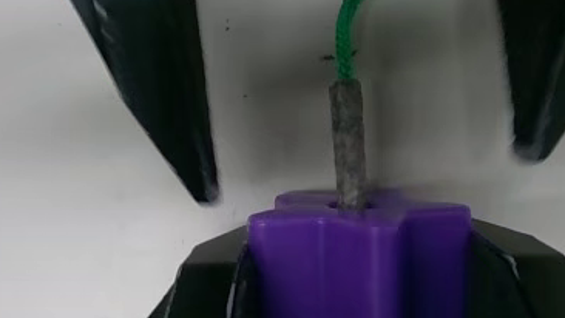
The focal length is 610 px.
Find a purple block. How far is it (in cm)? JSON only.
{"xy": [362, 287], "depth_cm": 7.8}
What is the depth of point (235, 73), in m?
0.105
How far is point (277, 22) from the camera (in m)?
0.103
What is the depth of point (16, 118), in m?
0.107
